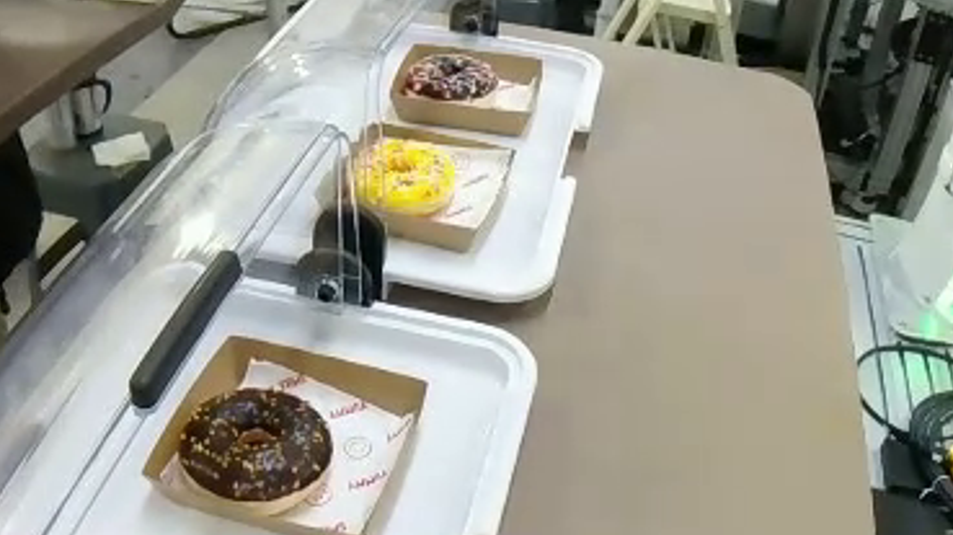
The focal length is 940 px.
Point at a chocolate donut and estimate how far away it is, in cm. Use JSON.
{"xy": [256, 448], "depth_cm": 53.2}
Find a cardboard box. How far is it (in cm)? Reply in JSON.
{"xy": [471, 115], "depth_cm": 88.7}
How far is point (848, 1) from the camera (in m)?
2.397
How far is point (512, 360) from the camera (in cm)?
63.4
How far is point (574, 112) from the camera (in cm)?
90.8
